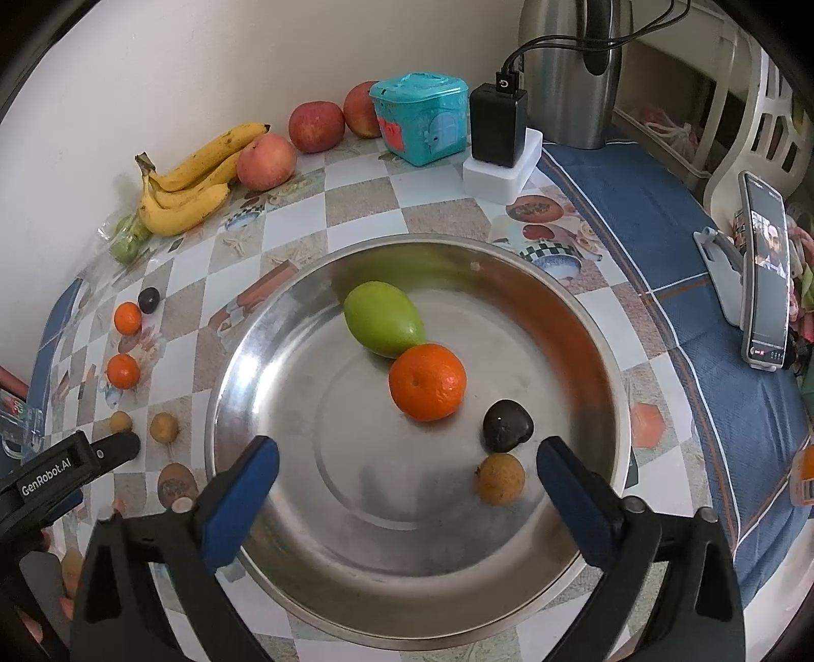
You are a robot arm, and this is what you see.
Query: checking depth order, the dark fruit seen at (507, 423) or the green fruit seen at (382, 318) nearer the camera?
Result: the dark fruit
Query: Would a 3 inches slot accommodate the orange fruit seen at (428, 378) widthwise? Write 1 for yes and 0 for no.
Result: 1
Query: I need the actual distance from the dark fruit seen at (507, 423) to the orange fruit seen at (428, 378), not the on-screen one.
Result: approximately 4.6 centimetres
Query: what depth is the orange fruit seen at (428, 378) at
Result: approximately 15.0 centimetres
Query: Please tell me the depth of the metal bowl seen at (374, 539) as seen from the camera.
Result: approximately 15.0 centimetres
